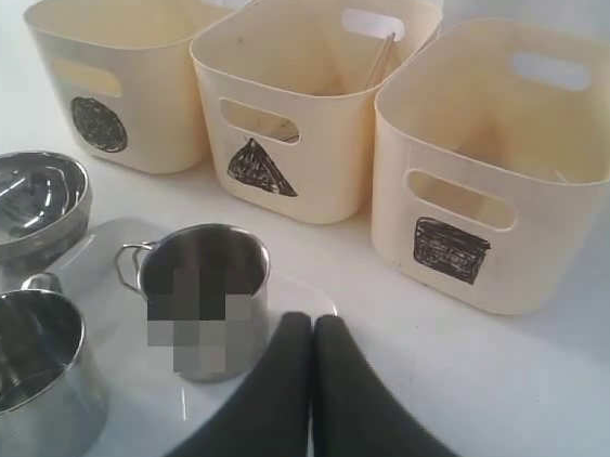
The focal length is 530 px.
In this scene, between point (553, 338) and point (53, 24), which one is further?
point (53, 24)

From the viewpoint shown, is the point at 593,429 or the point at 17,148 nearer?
the point at 593,429

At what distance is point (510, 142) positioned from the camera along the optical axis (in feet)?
1.921

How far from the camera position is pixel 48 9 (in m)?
0.549

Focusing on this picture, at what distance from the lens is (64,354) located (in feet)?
1.231

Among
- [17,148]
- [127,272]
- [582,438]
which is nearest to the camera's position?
[582,438]

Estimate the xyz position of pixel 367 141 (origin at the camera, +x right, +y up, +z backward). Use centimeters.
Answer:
(5.4, 7.5, -45.5)

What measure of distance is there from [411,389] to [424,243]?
10.9 centimetres

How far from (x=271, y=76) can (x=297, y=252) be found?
223 millimetres

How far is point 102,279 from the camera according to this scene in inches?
18.19

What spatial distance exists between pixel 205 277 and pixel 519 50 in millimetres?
374

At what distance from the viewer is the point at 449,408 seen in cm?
37.3

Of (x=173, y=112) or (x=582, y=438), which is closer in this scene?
(x=582, y=438)

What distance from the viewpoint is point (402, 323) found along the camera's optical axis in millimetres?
424

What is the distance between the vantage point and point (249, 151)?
49.0 cm

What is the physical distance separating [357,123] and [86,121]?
30.3 centimetres

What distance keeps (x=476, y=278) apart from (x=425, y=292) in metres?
0.052

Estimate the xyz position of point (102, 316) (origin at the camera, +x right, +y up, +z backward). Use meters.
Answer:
(-0.161, -0.070, -0.434)

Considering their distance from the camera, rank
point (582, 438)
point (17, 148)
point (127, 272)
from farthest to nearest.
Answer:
1. point (17, 148)
2. point (127, 272)
3. point (582, 438)

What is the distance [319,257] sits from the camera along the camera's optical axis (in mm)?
480

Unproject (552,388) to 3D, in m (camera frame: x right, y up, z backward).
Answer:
(0.174, -0.113, -0.382)

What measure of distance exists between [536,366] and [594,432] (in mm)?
54

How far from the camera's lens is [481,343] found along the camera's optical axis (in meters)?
0.409
